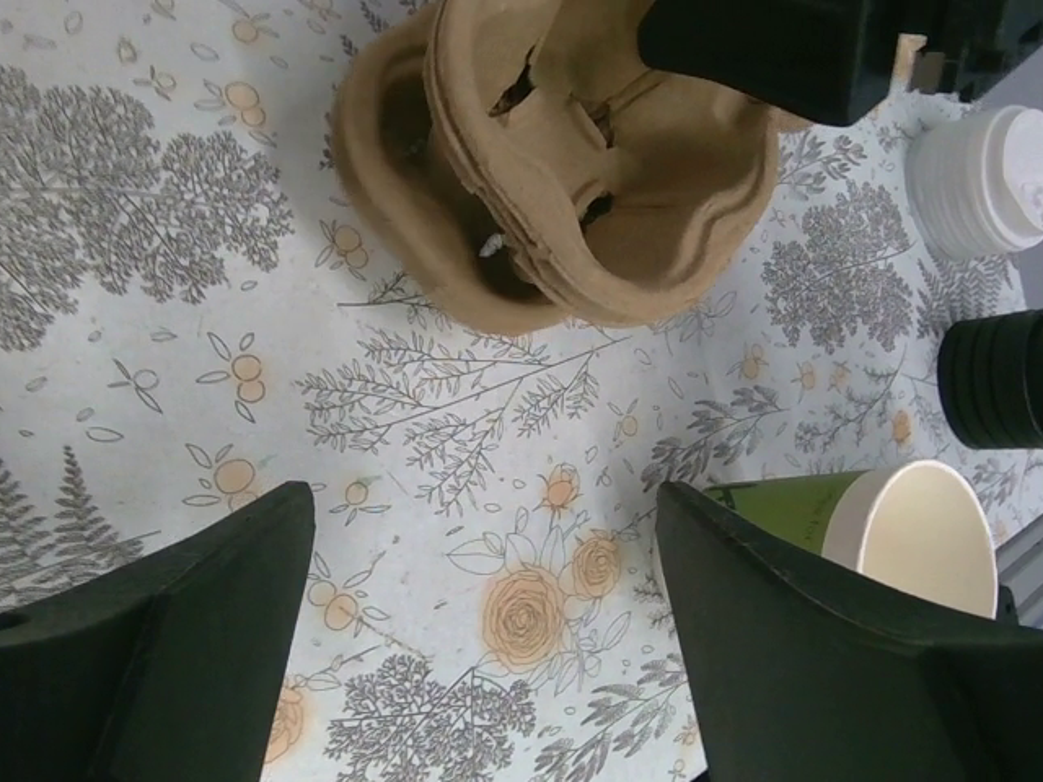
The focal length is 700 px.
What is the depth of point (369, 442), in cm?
25.8
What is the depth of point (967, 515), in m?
0.263
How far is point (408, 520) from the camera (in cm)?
26.4
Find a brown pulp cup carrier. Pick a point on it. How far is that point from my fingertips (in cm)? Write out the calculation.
Where the fingertips would meet: pixel (486, 487), depth ≈ 14.9 cm
Brown pulp cup carrier: pixel (616, 212), depth ≈ 23.0 cm
Forward = object depth - fingertip depth = 23.0 - 14.9 = 8.1 cm
Right of the fingertips ≈ 4.1 cm
Down from the fingertips ≈ -8.0 cm
Distance = sqrt(forward^2 + right^2 + down^2) = sqrt(8.1^2 + 4.1^2 + (-8.0)^2) = 12.1 cm
